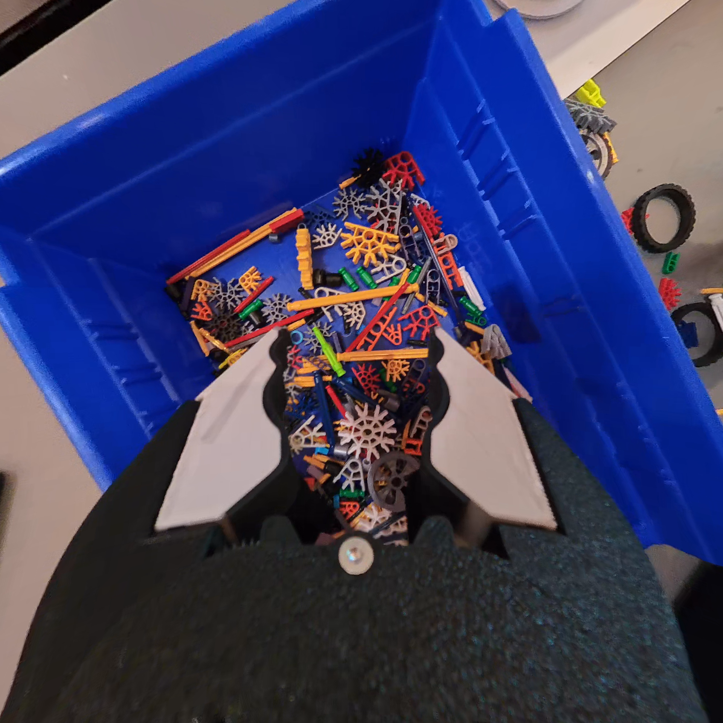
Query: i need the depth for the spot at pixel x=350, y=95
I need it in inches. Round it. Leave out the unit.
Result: 6
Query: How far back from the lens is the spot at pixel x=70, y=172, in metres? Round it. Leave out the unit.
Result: 0.11
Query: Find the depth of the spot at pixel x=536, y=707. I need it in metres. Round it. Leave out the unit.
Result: 0.04
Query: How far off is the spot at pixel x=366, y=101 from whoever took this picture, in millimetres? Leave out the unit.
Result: 152
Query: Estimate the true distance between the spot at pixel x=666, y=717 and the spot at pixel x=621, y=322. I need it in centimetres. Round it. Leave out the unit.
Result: 13
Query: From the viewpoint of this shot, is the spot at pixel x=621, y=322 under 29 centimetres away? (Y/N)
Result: Y
